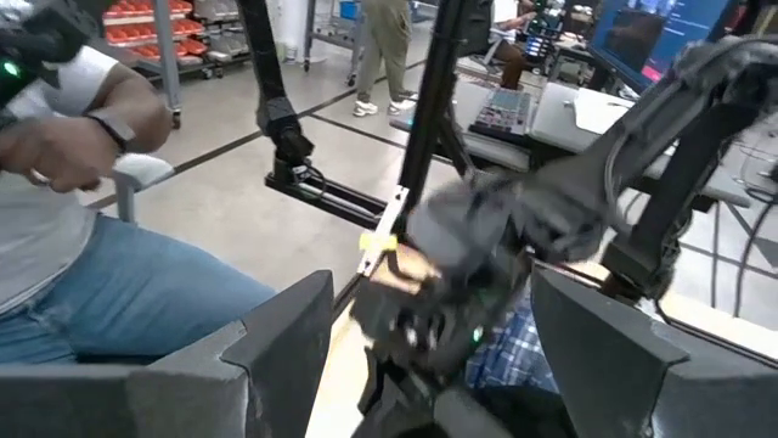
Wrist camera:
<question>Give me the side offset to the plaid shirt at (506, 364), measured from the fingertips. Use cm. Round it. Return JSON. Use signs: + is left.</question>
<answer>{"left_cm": -11}</answer>
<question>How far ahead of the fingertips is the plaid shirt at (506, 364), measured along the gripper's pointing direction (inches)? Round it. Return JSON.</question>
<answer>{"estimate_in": 10}</answer>
